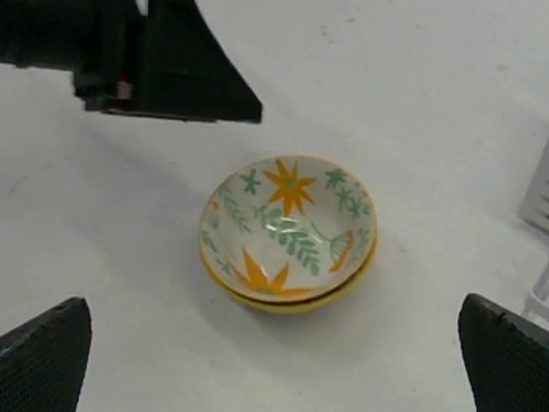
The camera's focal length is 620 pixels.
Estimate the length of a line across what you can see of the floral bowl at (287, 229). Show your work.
True size ≈ 12.1 cm
Edge pixels: (199, 232), (376, 232)
Size in the image = 376 − 199 = 177 px
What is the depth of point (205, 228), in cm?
43.3
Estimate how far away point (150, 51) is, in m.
0.325
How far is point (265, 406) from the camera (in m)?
0.414
